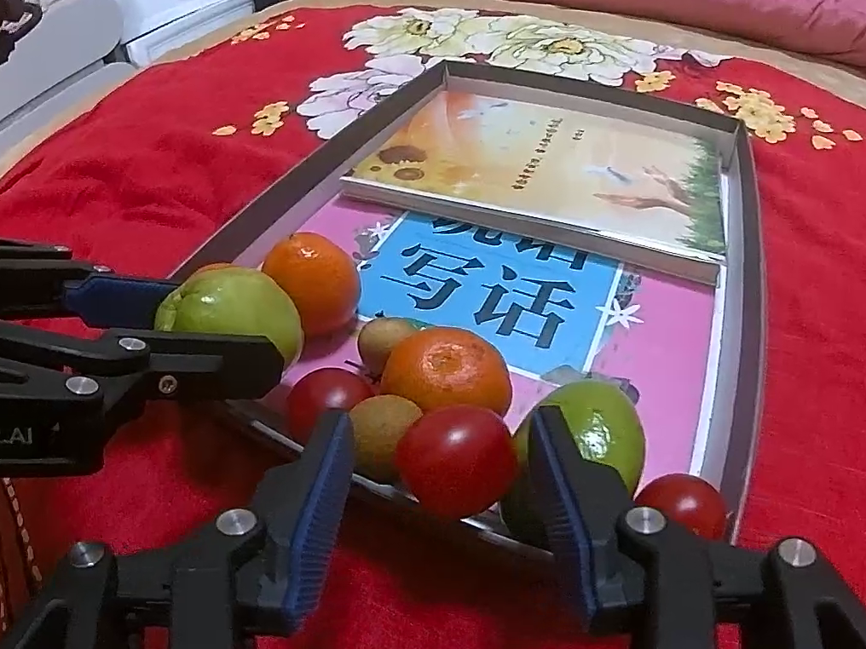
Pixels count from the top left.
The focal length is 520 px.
Edge to edge, the red tomato @ (458, 461) spans 2.8 cm.
